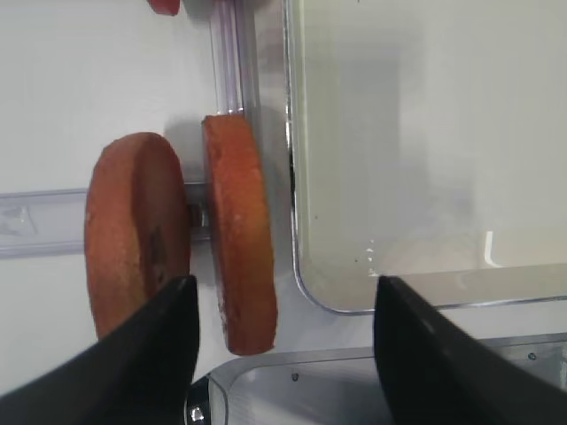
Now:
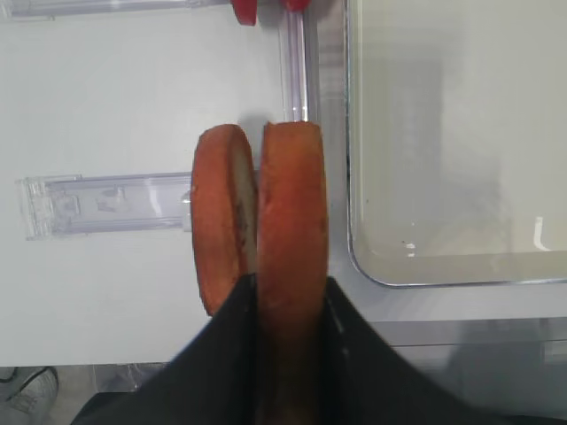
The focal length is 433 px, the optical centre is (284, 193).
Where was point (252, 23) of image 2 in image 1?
[172, 12]
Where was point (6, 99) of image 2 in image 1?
out of view
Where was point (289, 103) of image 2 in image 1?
[224, 107]
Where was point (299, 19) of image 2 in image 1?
[231, 8]
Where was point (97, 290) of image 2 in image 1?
[0, 328]
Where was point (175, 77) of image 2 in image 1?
[88, 76]
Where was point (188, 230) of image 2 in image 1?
hidden
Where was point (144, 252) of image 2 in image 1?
[57, 282]
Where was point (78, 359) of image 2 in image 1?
out of view
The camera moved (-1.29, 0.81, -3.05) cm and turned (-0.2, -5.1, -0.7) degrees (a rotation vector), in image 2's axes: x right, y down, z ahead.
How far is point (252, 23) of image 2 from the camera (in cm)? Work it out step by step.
Match in image 1: (172, 12)
Lens distortion: small
With the camera's turn undone = (172, 12) rotated by (0.2, 5.1, 0.7) degrees = (214, 12)
Parallax in x = 214 − 252 = -38 px
Pixels from centre = 214 − 284 = -70 px
Depth = (focal length × move right − pixels from centre × move ahead) / parallax = (433 × (-1.29) − (-70) × (-3.05)) / (-38) = (-558.57 − 213.5) / (-38) = -772.07 / (-38) = 20.3 cm
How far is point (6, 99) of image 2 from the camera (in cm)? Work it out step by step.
Match in image 1: out of view, so can't triangulate
Depth by eye ≈ 26.1 cm
